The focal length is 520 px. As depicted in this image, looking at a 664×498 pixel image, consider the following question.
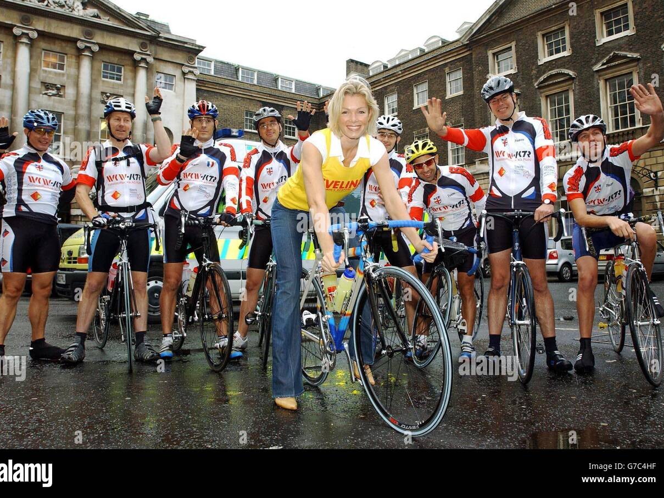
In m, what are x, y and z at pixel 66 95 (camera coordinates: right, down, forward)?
(-17.20, -9.92, 33.28)

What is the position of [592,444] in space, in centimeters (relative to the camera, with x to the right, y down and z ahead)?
(129, 97, 257)

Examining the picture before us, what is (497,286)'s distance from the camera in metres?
4.59

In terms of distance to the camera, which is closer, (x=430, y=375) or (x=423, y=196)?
(x=430, y=375)

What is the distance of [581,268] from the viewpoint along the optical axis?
4.60 metres

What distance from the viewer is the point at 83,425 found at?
2.97 metres

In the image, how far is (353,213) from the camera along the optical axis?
9.02 m

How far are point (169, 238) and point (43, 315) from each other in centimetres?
148

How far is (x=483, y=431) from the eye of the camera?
2.79 m

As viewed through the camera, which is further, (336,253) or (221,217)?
(221,217)

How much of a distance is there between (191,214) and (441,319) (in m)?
3.41

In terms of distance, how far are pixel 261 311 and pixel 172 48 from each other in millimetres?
37893

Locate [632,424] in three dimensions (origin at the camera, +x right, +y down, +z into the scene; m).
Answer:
(1.67, 0.97, 2.89)

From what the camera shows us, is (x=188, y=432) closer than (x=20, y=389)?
Yes

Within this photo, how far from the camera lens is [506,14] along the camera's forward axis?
31.5m

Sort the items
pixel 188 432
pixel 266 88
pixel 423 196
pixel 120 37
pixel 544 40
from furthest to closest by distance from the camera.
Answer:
pixel 266 88
pixel 120 37
pixel 544 40
pixel 423 196
pixel 188 432

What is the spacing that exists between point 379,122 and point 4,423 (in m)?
4.53

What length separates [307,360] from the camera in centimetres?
406

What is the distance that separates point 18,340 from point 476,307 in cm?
553

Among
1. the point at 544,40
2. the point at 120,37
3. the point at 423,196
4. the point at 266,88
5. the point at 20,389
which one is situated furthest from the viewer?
the point at 266,88

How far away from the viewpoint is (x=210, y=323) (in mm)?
4812

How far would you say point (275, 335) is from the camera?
347 cm

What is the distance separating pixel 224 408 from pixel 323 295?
3.25 feet
